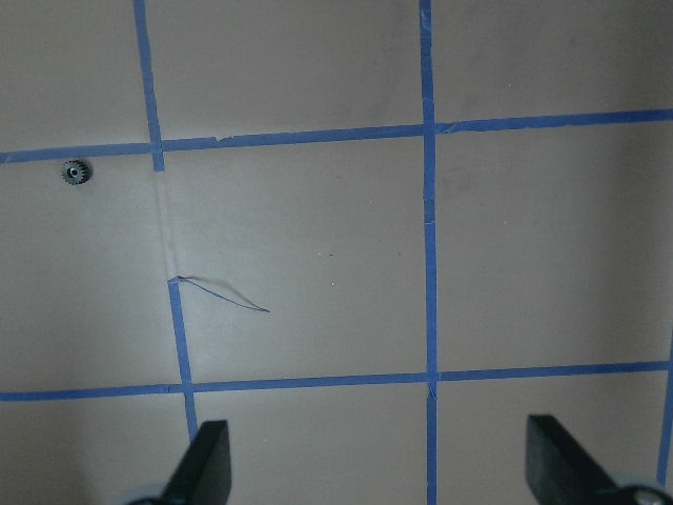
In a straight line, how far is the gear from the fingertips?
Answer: 15.8 inches
